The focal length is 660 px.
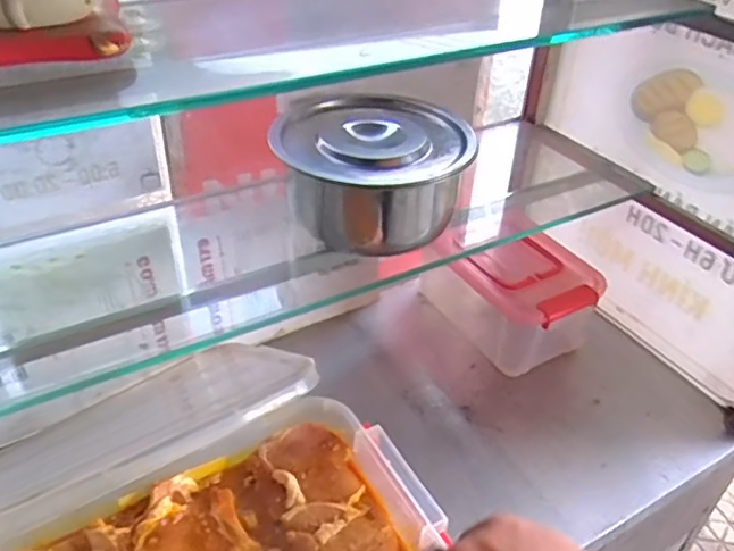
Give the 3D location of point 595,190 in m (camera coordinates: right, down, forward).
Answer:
(0.310, -0.115, 0.901)

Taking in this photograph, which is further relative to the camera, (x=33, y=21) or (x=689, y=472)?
(x=689, y=472)

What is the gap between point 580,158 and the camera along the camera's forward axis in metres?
1.022

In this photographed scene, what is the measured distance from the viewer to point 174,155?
1.086 meters

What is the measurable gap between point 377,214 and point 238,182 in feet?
1.533

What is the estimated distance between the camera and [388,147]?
72.7 centimetres

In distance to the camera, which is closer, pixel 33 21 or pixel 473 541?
pixel 473 541

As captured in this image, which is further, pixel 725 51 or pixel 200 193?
pixel 200 193

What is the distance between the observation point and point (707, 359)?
946mm

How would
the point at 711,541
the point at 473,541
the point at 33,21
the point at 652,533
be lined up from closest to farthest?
1. the point at 473,541
2. the point at 33,21
3. the point at 652,533
4. the point at 711,541

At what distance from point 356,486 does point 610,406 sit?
0.450 meters

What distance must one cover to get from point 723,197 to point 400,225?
0.438 meters

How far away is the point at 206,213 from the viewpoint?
3.767 ft

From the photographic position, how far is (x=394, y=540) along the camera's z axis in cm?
64.0

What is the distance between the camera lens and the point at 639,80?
2.967ft

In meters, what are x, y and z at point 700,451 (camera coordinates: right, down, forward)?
(0.445, 0.235, 0.887)

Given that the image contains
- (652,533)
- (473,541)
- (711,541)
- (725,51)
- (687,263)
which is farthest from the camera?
(711,541)

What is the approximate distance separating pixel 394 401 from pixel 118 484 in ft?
1.374

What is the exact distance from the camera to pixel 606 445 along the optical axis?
35.19 inches

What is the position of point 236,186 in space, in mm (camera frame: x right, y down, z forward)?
(-223, -152, 1141)

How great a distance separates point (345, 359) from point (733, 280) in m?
0.538

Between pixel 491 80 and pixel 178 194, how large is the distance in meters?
0.629

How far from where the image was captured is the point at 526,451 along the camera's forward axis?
859mm
